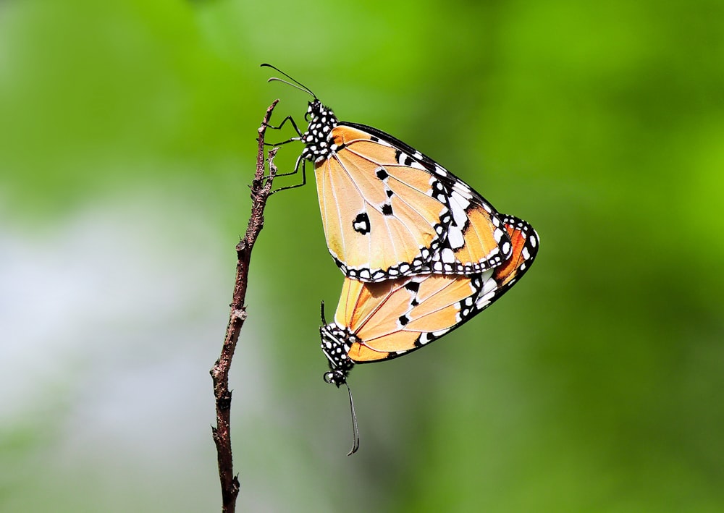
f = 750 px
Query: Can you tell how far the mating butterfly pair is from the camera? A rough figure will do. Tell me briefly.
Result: Somewhere near 13 cm.
